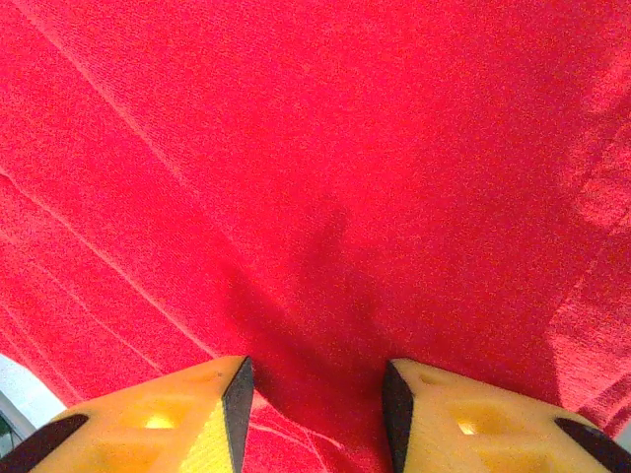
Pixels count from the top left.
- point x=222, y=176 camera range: 9.4 cm.
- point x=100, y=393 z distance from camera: 16.5 cm.
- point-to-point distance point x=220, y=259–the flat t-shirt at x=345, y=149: 4.6 cm.
